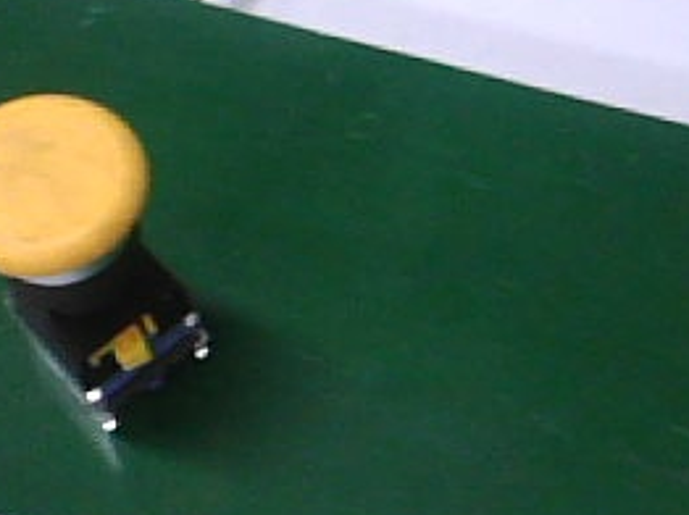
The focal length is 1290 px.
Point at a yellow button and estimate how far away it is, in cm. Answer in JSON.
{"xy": [43, 185], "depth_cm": 22.1}
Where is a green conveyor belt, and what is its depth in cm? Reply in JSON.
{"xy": [540, 337], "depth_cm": 29.5}
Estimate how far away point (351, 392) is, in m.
0.290
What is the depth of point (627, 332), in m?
0.294
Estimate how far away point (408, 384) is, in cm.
29.0
